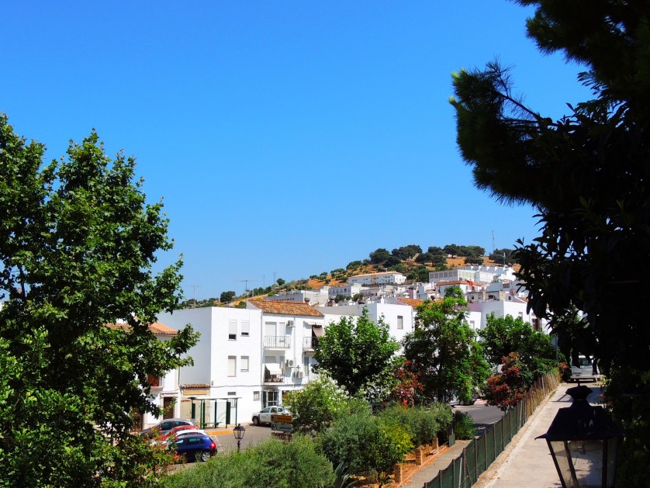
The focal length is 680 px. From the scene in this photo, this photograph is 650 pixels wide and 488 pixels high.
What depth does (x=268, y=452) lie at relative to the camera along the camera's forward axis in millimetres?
16987

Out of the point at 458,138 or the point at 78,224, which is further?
the point at 78,224

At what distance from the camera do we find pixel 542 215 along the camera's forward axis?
5.69 m

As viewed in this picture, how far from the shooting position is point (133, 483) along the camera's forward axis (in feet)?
38.7

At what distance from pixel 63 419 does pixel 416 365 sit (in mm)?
22045

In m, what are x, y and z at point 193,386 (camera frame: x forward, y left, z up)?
(44.93, 8.71, -9.45)

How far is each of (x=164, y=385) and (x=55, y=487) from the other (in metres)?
33.7

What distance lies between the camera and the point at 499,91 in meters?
7.67

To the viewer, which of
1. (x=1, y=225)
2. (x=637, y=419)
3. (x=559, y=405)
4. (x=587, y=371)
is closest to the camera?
(x=637, y=419)

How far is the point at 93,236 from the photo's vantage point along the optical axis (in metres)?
10.9

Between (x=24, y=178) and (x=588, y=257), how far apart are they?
9328 mm

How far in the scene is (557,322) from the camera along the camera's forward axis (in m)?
6.01

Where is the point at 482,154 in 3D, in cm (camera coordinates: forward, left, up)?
(740, -170, 98)

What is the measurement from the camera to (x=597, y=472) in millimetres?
4968

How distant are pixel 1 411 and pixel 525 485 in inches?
543

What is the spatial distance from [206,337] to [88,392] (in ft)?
122

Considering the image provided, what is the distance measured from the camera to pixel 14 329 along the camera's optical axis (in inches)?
413

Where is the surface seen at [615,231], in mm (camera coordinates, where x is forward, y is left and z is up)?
(4914, -2074, 89)

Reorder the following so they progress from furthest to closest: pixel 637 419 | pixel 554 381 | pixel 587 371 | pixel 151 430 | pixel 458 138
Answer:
pixel 587 371 → pixel 554 381 → pixel 151 430 → pixel 458 138 → pixel 637 419

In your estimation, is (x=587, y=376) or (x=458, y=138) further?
(x=587, y=376)

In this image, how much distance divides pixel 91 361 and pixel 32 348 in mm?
1482

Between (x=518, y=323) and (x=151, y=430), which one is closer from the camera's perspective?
(x=151, y=430)

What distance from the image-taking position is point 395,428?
21.2 m
